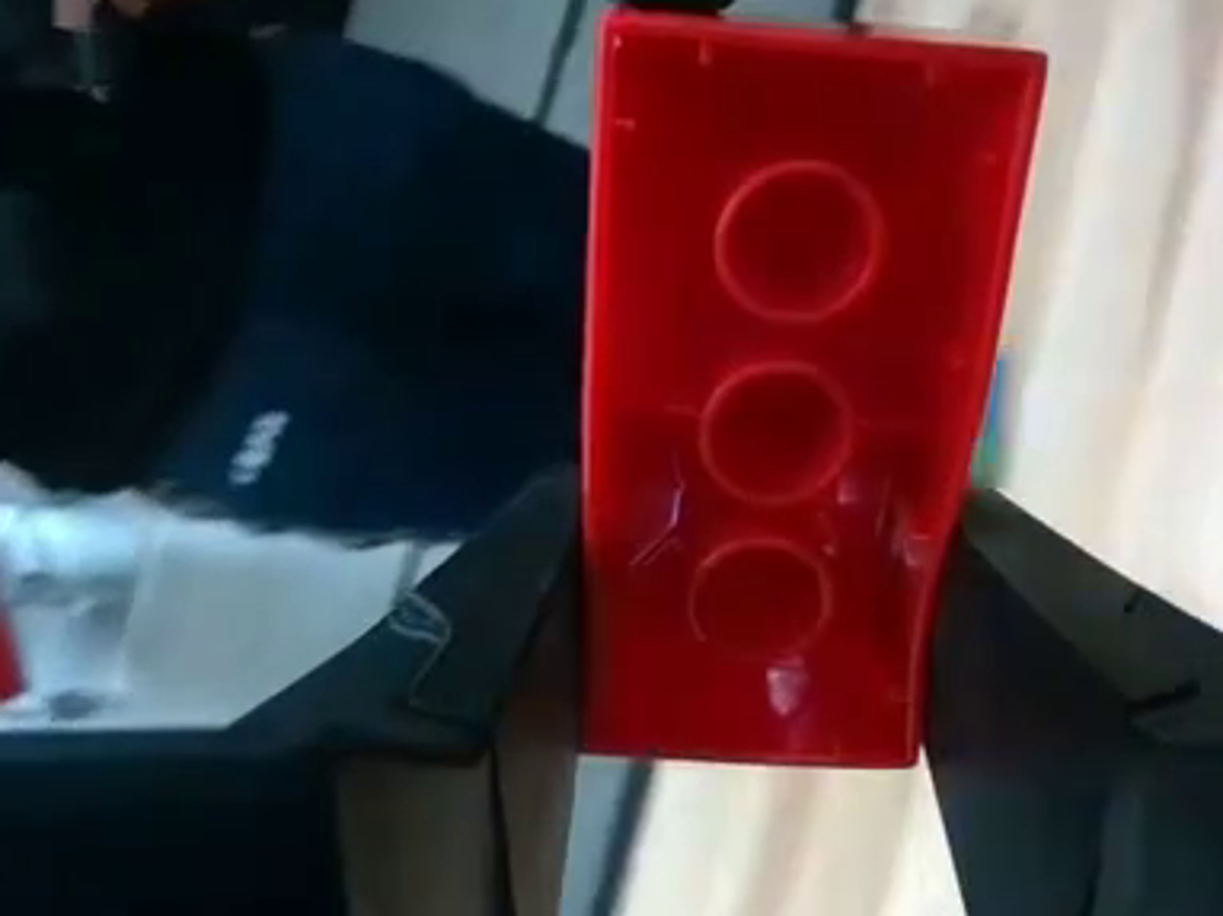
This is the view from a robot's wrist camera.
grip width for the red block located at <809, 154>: 0.03 meters
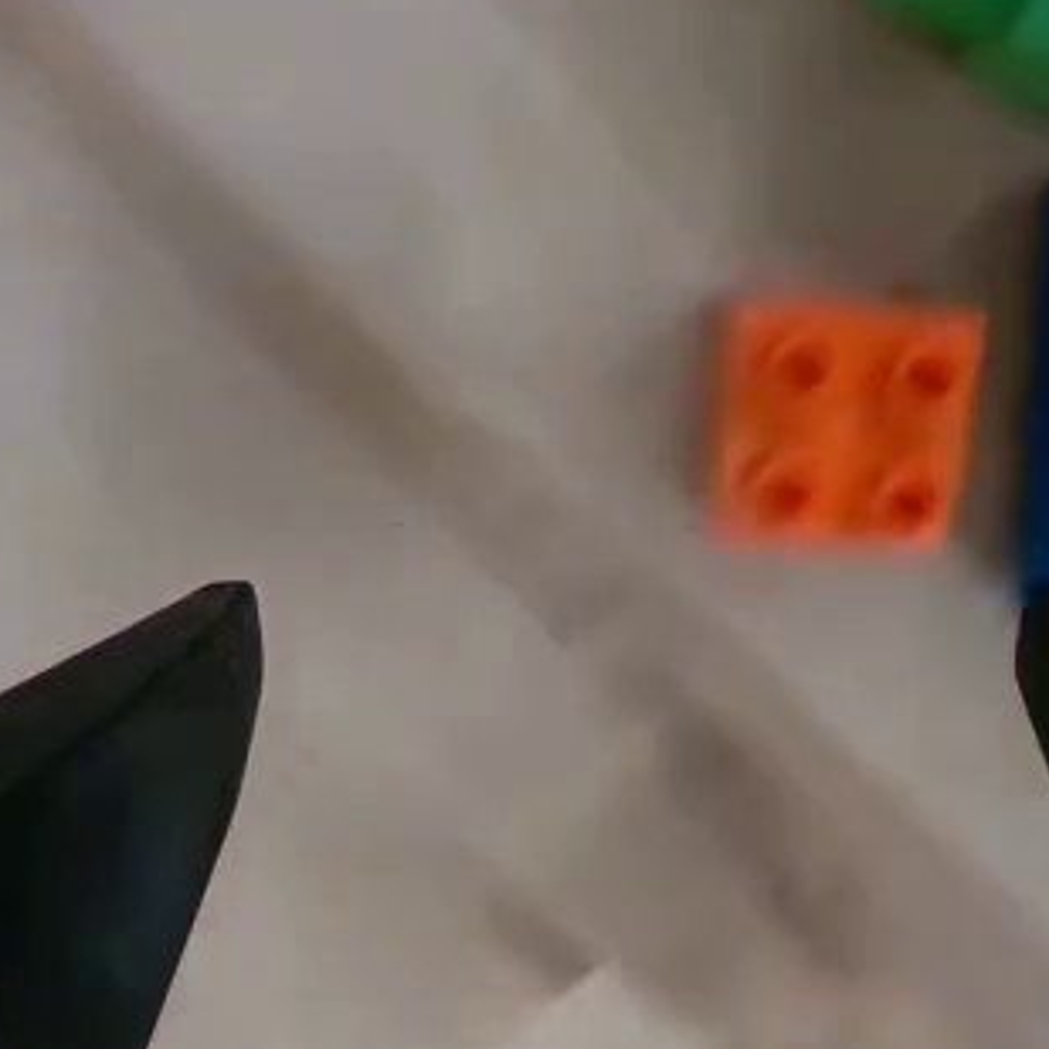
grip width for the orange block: 0.03 meters
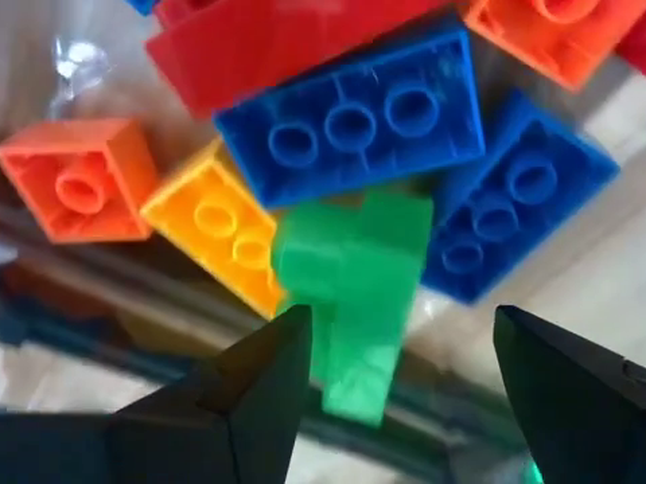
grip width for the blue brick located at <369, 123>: 0.03 meters
